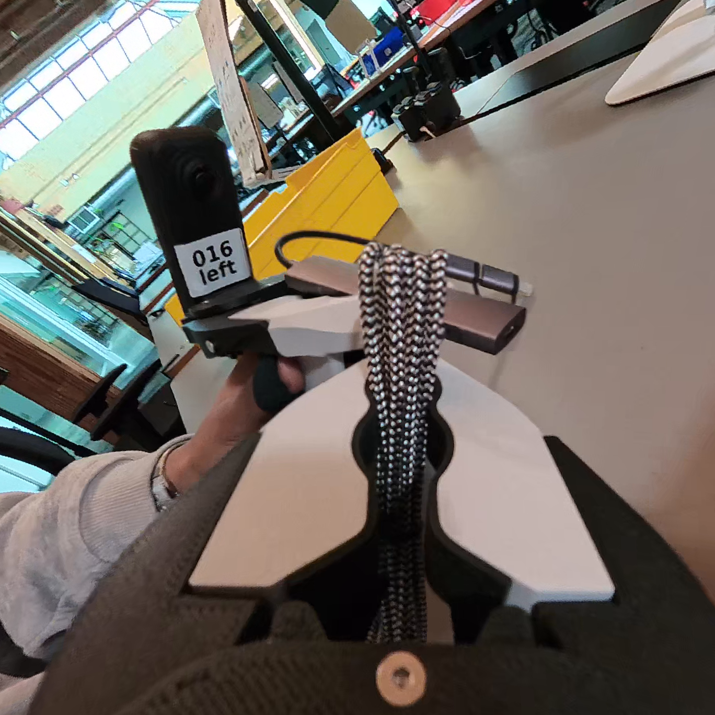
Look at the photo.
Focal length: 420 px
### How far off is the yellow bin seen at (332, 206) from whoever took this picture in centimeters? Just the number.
51.0

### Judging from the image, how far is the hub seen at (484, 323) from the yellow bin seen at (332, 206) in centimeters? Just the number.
42.2

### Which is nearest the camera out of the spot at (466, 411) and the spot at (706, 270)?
spot at (466, 411)

